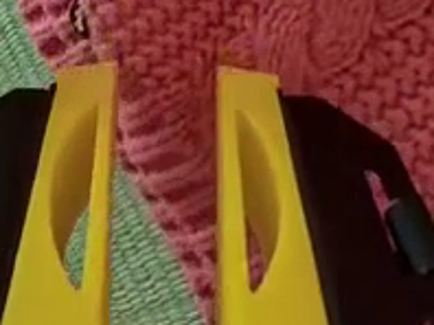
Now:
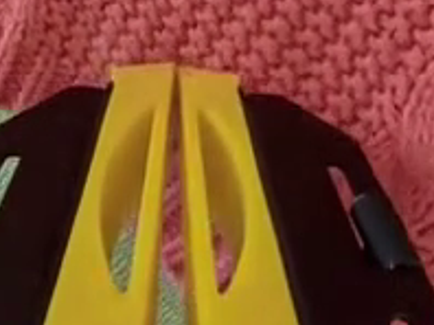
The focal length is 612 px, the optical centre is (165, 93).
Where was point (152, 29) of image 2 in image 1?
hidden
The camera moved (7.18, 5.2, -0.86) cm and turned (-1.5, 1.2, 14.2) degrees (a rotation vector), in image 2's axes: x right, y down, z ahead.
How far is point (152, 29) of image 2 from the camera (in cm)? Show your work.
In image 1: hidden, so can't triangulate
Depth ≈ 16.5 cm
